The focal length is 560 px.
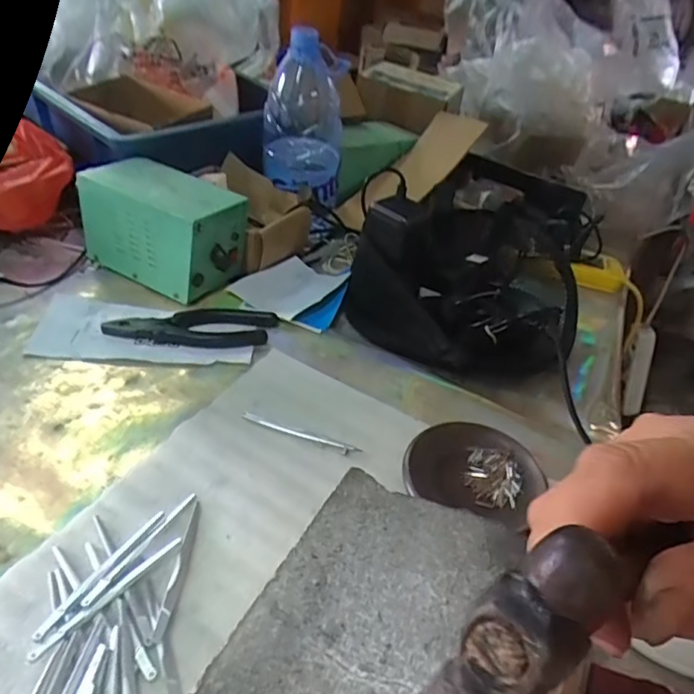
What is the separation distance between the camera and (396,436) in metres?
0.50

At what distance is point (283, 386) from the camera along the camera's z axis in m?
0.53

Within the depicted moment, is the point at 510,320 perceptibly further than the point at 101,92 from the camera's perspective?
No

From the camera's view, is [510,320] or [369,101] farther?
[369,101]

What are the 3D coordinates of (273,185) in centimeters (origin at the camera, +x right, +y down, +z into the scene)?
(-9.7, -21.3, 73.7)

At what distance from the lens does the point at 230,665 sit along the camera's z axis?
0.930 feet

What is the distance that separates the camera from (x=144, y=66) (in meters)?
0.81

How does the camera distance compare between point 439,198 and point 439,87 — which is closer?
point 439,198

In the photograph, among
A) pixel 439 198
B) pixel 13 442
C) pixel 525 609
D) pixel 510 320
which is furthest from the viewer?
pixel 439 198

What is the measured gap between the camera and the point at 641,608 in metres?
0.15

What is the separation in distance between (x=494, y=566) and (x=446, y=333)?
0.27 meters

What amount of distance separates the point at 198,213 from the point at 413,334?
250 mm

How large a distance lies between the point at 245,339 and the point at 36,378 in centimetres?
19.0

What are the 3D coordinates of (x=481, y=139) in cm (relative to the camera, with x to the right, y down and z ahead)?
(21.6, -33.3, 90.0)

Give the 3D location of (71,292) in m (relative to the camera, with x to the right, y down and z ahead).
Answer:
(-0.296, -0.059, 0.600)

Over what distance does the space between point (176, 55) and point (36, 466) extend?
2.040 feet

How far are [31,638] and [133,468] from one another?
0.13m

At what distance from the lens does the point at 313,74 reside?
0.68 meters

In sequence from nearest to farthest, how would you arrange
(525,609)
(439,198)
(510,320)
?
1. (525,609)
2. (510,320)
3. (439,198)

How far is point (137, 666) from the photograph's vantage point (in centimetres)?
32.5

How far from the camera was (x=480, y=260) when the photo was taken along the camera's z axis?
2.157ft

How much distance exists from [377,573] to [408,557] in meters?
0.02

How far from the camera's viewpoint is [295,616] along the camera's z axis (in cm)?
30.6
